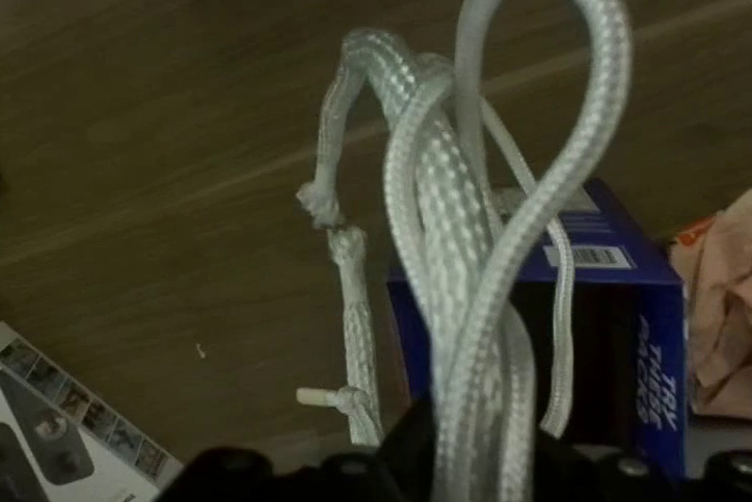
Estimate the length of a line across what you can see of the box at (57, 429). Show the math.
True span ≈ 12.0 cm
Endpoints: (9, 490), (89, 391)
Apparent span = √((89 − 9)² + (490 − 391)²) = 127 px
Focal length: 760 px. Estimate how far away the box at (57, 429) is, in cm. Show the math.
Distance = focal length × true span ÷ apparent span = 760 × 12.0 ÷ 127 = 71.8 cm
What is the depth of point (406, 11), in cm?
58.0
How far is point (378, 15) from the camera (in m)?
0.583
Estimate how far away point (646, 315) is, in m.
0.513
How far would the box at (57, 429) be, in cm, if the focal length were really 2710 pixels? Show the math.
Distance = focal length × true span ÷ apparent span = 2710 × 12.0 ÷ 127 = 256.1 cm
